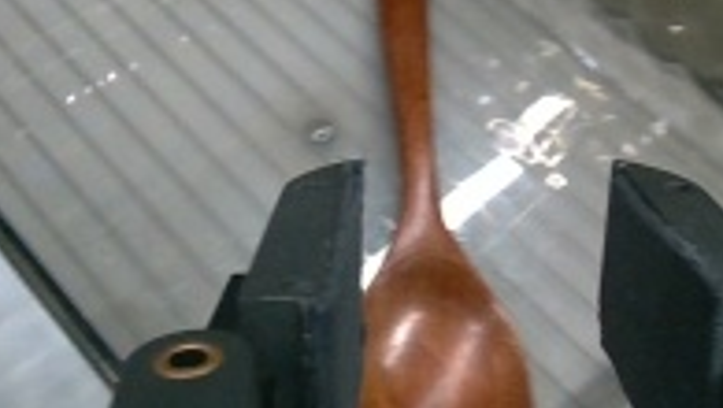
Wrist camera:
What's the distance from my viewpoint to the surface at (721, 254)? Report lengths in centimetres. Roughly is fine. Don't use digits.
eight centimetres
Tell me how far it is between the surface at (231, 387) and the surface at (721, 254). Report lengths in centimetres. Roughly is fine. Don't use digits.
five centimetres
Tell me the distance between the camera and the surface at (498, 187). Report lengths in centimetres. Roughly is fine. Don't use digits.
twenty-one centimetres
